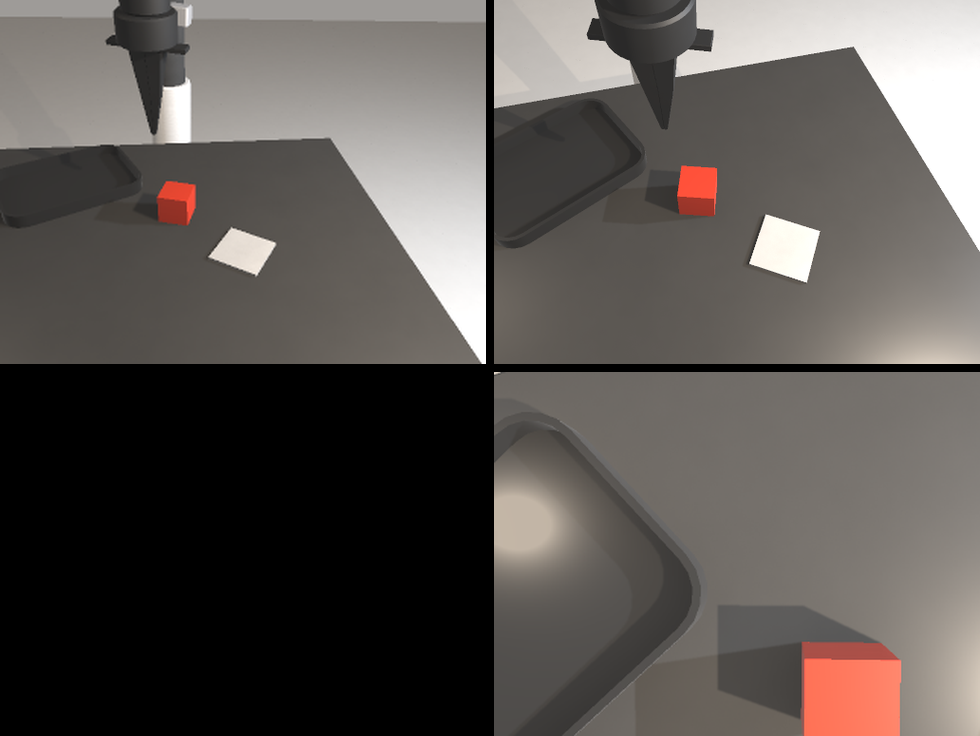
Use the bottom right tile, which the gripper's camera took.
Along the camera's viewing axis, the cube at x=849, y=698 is 19.8 centimetres out.
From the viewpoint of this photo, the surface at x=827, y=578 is 24.0 centimetres away.
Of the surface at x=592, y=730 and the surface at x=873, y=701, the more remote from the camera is the surface at x=592, y=730.
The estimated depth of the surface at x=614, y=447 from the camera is 25.2 centimetres.
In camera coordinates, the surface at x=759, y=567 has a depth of 24.3 centimetres.
